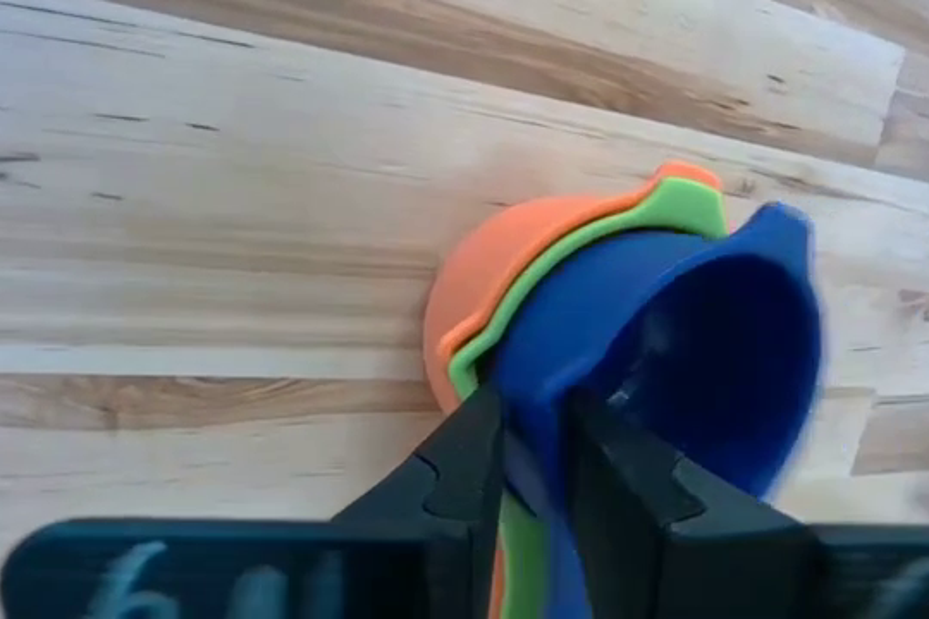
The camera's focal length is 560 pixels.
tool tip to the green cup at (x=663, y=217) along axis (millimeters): 26
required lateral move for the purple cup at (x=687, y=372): right
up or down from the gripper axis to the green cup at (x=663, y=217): up
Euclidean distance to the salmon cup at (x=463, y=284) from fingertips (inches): 1.9
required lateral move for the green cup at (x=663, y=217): right
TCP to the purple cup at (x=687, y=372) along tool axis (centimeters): 4.8
